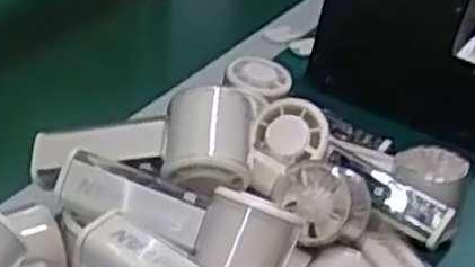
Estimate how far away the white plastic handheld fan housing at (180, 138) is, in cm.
57.8
